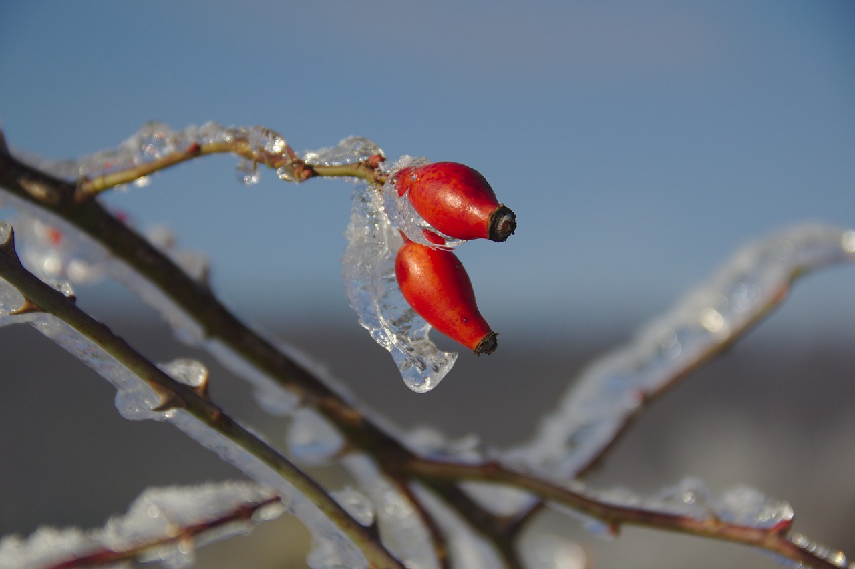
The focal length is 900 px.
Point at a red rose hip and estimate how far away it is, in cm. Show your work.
Location: (455, 201)
Opposite edges: (397, 171), (514, 230)
Apparent size = √((514 - 397)² + (230 - 171)²) = 131 px
Physical size ≈ 2.0 cm
Distance from the camera = focal length · physical size / apparent size = 900 · 2.0 / 131 = 13.7 cm
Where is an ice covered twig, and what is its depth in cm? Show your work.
Location: (208, 141)
Opposite edges: (43, 165), (382, 155)
Apparent size = √((382 - 43)² + (165 - 155)²) = 339 px
Physical size ≈ 6.4 cm
Distance from the camera = focal length · physical size / apparent size = 900 · 6.4 / 339 = 17.0 cm
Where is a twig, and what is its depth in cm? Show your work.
Location: (236, 149)
Opposite edges: (79, 180), (376, 159)
Apparent size = √((376 - 79)² + (180 - 159)²) = 298 px
Physical size ≈ 5.3 cm
Distance from the camera = focal length · physical size / apparent size = 900 · 5.3 / 298 = 16.0 cm
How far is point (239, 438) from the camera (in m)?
0.151
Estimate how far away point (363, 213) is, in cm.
15.5
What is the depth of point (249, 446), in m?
0.151
